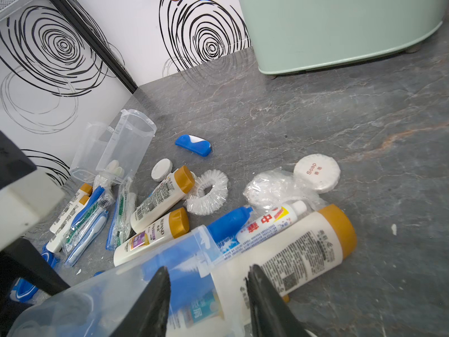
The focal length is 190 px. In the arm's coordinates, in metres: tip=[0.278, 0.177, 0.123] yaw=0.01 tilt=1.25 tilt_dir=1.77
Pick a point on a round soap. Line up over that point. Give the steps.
Round soap: pixel (317, 167)
Spot straight below the gripper: (271, 309)
Error right in the image ≈ 0.079 m
Error up in the image ≈ 0.113 m
Image right, in the arm's axes = (cos(yaw), sin(yaw)) = (cos(0.01), sin(0.01)) = (1.000, 0.010)
Image up, in the arm's axes = (-sin(yaw), cos(yaw)) = (-0.010, 1.000)
Move = error right × image right + error up × image up = 0.079 × (1.000, 0.010) + 0.113 × (-0.010, 1.000) = (0.078, 0.114) m
Goal = tip + move = (0.278, 0.177) + (0.078, 0.114) = (0.356, 0.291) m
Length of the move = √(0.078² + 0.114²) = 0.138 m
Lined up to begin with (within 0.02 m)? 0.138 ≥ 0.02, so no
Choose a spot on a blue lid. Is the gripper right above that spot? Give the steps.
Blue lid: pixel (227, 225)
Spot straight below the gripper: (271, 309)
Error right in the image ≈ -0.019 m
Error up in the image ≈ 0.061 m
Image right, in the arm's axes = (cos(yaw), sin(yaw)) = (cos(0.01), sin(0.01)) = (1.000, 0.010)
Image up, in the arm's axes = (-sin(yaw), cos(yaw)) = (-0.010, 1.000)
Move = error right × image right + error up × image up = -0.019 × (1.000, 0.010) + 0.061 × (-0.010, 1.000) = (-0.020, 0.061) m
Goal = tip + move = (0.278, 0.177) + (-0.020, 0.061) = (0.258, 0.238) m
Length of the move = √((-0.020)² + 0.061²) = 0.064 m
Lined up (within 0.02 m)? 0.064 ≥ 0.02, so no
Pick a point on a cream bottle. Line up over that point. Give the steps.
Cream bottle: pixel (175, 186)
Spot straight below the gripper: (271, 309)
Error right in the image ≈ -0.100 m
Error up in the image ≈ 0.138 m
Image right, in the arm's axes = (cos(yaw), sin(yaw)) = (cos(0.01), sin(0.01)) = (1.000, 0.010)
Image up, in the arm's axes = (-sin(yaw), cos(yaw)) = (-0.010, 1.000)
Move = error right × image right + error up × image up = -0.100 × (1.000, 0.010) + 0.138 × (-0.010, 1.000) = (-0.101, 0.137) m
Goal = tip + move = (0.278, 0.177) + (-0.101, 0.137) = (0.177, 0.314) m
Length of the move = √((-0.101)² + 0.137²) = 0.170 m
Lined up to begin with (within 0.02 m)? 0.170 ≥ 0.02, so no
